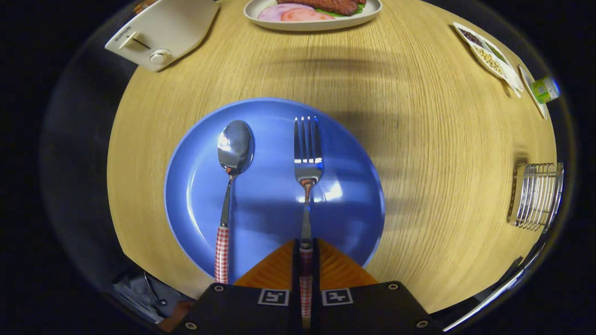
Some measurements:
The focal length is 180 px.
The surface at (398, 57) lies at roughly 0.155 metres from the camera.
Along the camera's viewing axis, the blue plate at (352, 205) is 0.152 metres out.
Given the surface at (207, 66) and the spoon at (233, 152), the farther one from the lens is the surface at (207, 66).
